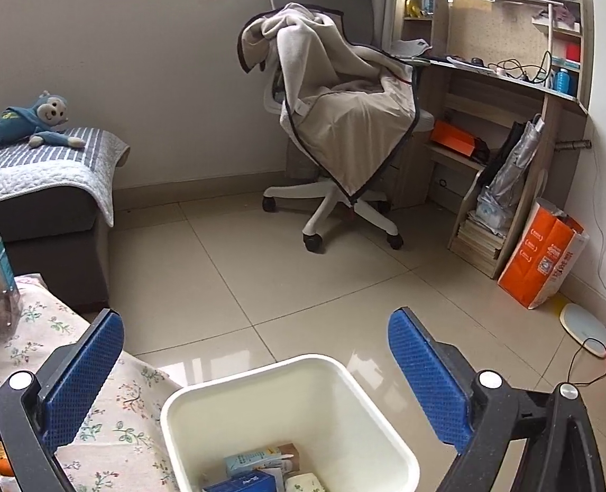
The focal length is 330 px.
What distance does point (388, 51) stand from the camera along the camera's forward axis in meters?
1.22

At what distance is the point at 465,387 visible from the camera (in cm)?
7.3

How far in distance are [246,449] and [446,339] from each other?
60.5 cm

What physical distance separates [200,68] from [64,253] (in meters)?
0.87

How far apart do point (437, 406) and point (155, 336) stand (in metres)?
0.73

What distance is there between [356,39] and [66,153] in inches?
45.71

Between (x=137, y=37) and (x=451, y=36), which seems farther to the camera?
(x=451, y=36)

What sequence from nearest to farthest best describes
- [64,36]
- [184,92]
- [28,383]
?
[28,383] → [64,36] → [184,92]

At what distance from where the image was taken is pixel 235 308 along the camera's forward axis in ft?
2.68

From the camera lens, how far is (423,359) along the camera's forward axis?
0.09m

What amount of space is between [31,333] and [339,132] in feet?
2.66

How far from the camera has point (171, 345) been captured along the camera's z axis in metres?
0.68

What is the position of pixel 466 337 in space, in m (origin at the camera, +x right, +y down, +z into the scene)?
(0.467, 0.263, 0.818)

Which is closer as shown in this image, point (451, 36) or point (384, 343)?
point (384, 343)

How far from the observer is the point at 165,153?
116.8cm

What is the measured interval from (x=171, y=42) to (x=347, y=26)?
703 mm

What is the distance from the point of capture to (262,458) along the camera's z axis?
435mm

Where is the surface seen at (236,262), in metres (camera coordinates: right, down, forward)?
(-0.204, 0.051, 0.989)

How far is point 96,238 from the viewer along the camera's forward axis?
60.5 centimetres

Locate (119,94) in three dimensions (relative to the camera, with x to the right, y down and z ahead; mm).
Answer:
(-650, -545, 947)

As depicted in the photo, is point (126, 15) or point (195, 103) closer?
point (126, 15)

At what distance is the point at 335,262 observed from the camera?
106.0 centimetres

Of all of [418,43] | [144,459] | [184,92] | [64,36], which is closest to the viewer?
[144,459]
